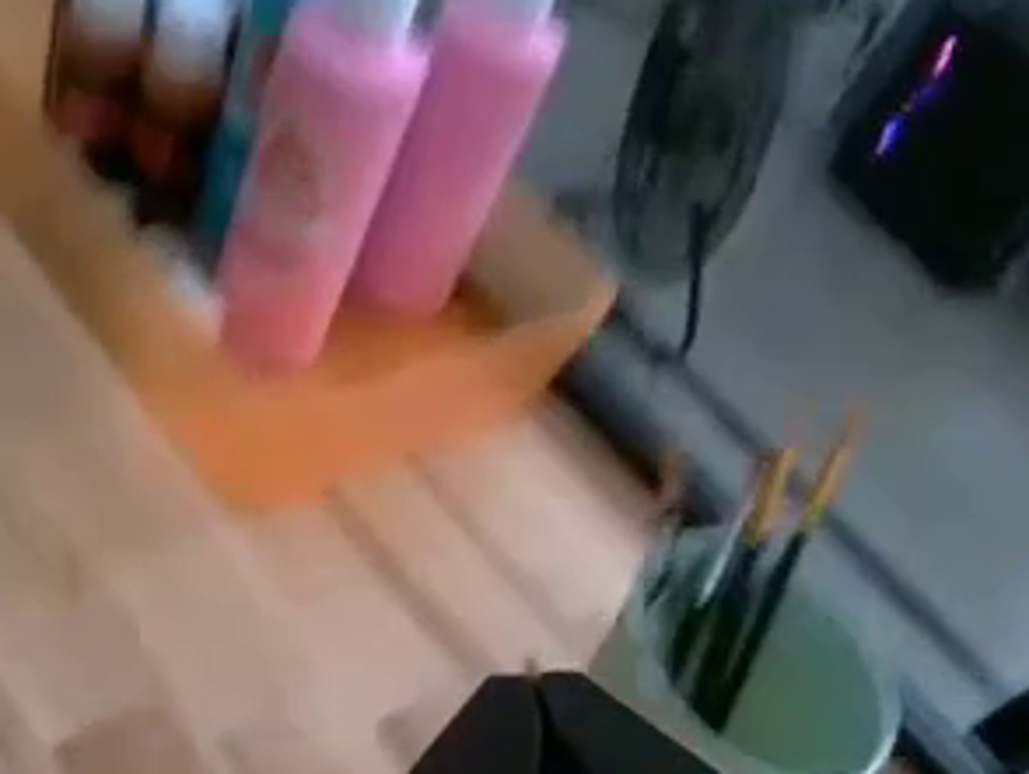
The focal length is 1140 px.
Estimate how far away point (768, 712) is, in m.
0.346
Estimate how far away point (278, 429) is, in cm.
37.2
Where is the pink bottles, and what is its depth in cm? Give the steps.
Pixel: (369, 148)
Endpoints: (256, 122), (391, 170)
Span in the image = sqrt((391 - 256)^2 + (170 - 122)^2) = 143 px
Actual span: about 4.9 cm
Depth = focal length * actual span / span in the image = 1140 * 4.9 / 143 = 39.1 cm
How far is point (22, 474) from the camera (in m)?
0.389
